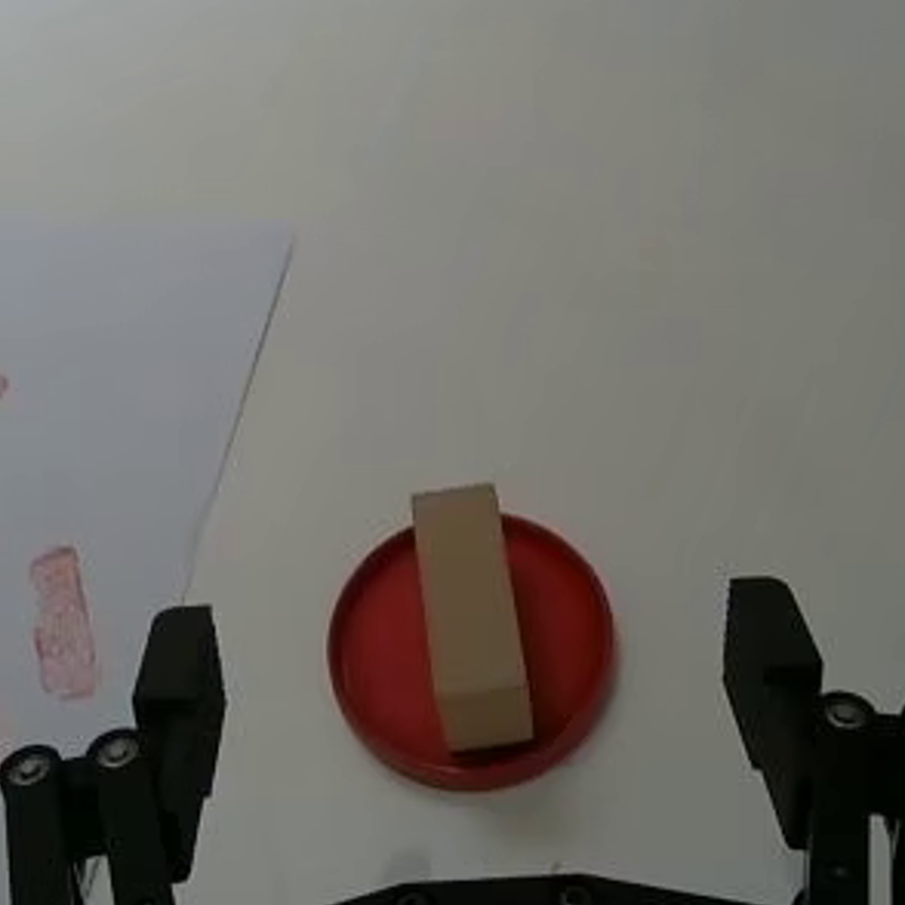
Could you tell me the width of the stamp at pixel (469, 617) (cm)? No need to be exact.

Roughly 2 cm

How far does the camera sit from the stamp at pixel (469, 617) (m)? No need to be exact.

Roughly 0.24 m

